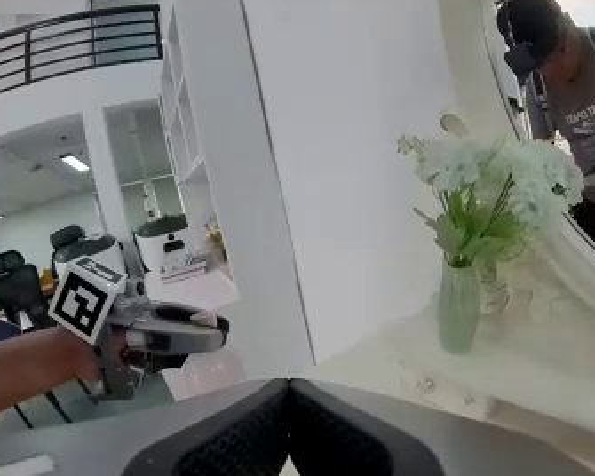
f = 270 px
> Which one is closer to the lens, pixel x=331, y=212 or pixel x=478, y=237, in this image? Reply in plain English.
The nearer one is pixel x=478, y=237.
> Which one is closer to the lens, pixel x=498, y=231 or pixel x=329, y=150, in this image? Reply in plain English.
The nearer one is pixel x=498, y=231.
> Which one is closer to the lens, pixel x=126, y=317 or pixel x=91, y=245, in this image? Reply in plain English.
The nearer one is pixel x=126, y=317.
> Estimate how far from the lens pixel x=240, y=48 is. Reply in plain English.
About 87 centimetres from the camera.
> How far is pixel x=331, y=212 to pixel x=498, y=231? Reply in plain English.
~52 centimetres
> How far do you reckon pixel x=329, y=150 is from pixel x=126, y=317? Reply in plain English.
I get 60 centimetres.
